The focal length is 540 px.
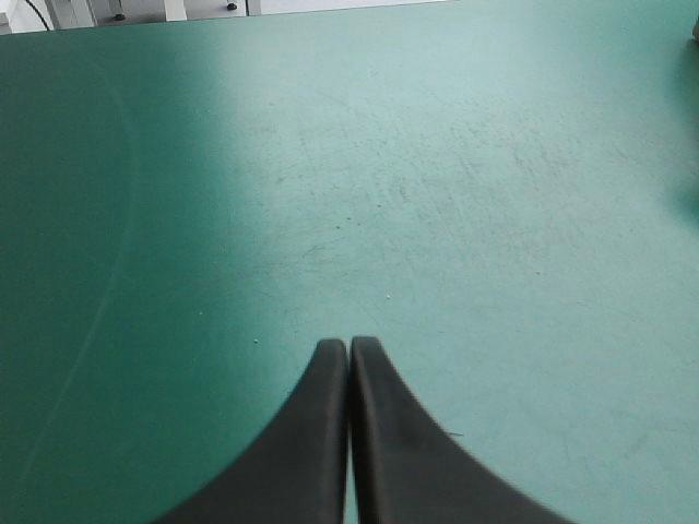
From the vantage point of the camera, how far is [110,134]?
0.503 metres

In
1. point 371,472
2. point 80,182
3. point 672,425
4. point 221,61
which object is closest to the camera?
point 371,472

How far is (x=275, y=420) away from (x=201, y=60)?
1.971 ft

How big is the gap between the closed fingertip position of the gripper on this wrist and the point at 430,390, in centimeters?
21.7

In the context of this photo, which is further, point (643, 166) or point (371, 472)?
point (643, 166)

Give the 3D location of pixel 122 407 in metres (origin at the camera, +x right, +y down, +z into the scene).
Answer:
(-0.125, 0.097, 0.307)

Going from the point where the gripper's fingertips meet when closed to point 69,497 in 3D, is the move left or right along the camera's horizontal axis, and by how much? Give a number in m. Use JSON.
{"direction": "left", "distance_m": 0.138}

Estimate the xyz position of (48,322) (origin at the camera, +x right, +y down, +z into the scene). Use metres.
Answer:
(-0.189, 0.056, 0.347)

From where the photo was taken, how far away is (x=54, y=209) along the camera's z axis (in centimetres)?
42.5

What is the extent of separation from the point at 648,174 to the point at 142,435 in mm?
461

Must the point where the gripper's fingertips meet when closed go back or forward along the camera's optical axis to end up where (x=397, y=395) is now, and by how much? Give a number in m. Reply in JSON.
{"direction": "back", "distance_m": 0.030}

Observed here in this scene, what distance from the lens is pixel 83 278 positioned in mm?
375

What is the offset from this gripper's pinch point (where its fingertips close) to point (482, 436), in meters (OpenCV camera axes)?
(0.075, 0.081, 0.183)

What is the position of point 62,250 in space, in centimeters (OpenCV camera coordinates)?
(-20.3, 1.1, 39.3)

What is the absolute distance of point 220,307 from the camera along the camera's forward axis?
1.186 ft

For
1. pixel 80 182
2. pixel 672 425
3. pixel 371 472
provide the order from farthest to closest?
pixel 80 182
pixel 672 425
pixel 371 472

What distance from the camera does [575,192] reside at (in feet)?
1.533

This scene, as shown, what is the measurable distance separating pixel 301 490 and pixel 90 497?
260 millimetres

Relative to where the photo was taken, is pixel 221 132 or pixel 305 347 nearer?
pixel 305 347

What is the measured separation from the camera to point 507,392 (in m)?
0.324

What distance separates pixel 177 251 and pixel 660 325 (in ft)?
1.112

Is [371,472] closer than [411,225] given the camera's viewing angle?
Yes

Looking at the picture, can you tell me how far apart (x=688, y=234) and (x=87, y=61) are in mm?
613

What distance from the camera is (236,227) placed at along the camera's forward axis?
41.9 centimetres

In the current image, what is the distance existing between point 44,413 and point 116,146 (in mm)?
261

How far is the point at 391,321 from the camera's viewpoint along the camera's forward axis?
358 mm

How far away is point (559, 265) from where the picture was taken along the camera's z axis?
0.403 m
